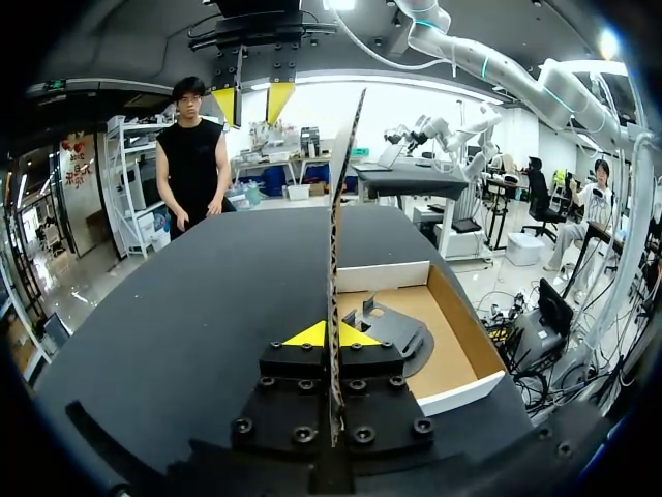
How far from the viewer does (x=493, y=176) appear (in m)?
1.642

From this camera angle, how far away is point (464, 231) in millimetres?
1577

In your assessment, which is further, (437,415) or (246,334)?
(246,334)

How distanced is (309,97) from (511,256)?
184.01 inches

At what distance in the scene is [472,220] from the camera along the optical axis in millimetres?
1712

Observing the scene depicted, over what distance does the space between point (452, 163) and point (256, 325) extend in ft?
7.063

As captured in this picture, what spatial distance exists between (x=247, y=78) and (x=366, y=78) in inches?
103.16

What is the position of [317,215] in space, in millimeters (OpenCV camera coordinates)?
(-45, -78, 622)

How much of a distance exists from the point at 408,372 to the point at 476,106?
609.7 centimetres

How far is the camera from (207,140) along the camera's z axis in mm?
1046

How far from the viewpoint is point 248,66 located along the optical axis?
3369 millimetres

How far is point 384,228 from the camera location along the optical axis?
514 mm

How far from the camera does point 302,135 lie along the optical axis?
4.057 metres

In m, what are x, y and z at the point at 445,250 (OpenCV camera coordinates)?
(0.870, 0.053, 1.535)

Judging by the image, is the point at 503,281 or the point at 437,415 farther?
the point at 503,281

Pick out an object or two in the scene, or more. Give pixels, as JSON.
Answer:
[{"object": "thin strip", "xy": [336, 260]}]

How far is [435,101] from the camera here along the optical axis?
3.834 metres

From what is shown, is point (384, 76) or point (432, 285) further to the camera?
point (384, 76)
